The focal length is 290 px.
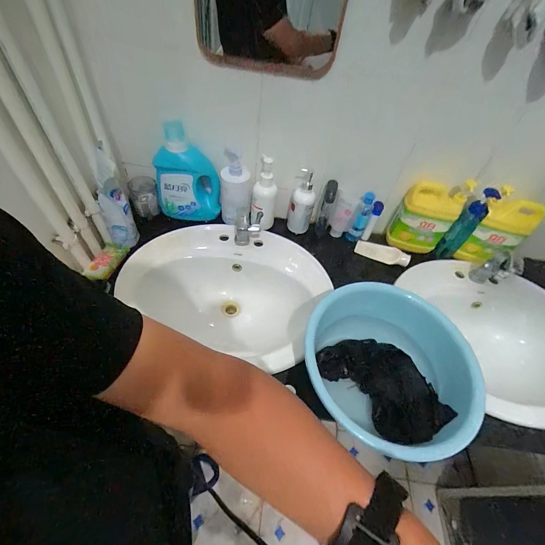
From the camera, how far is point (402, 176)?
0.80 metres

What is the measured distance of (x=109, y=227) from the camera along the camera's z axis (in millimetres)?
749

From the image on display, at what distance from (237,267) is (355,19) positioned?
1.954ft

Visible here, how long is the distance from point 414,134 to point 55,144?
2.707ft

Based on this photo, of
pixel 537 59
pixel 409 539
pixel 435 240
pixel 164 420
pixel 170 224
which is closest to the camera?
pixel 409 539

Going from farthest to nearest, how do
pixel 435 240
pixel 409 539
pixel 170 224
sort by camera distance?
pixel 170 224
pixel 435 240
pixel 409 539

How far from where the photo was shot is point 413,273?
83.9 cm

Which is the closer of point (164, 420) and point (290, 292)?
point (164, 420)

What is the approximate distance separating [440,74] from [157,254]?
0.77 m

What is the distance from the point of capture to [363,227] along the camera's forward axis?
85.9 centimetres

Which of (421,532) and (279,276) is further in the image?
(279,276)

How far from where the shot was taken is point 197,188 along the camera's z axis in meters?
0.84

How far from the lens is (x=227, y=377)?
0.817ft

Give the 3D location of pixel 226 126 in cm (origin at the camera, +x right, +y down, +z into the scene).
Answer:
(-11.3, -35.6, 70.4)

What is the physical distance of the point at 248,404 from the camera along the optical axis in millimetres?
238

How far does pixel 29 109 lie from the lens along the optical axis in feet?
1.82

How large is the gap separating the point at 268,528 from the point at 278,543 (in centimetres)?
5.4

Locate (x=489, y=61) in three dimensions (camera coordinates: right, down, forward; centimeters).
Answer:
(41.6, -40.4, 55.4)

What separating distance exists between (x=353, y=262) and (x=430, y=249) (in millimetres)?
224

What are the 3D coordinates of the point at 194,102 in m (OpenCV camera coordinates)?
(-0.173, -0.377, 0.640)

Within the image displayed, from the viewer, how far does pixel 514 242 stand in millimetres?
801

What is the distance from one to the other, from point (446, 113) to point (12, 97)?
0.88m

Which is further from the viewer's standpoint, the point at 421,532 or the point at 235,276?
the point at 235,276
